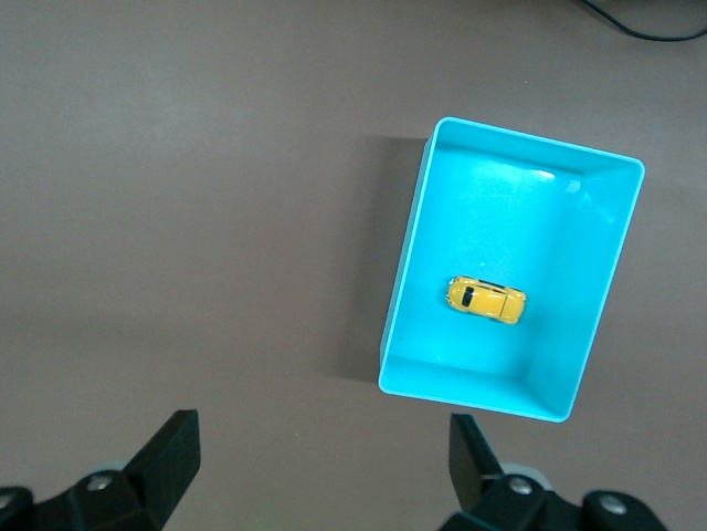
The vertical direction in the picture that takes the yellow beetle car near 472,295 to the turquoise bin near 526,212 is up.
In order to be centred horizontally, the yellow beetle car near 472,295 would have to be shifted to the left.
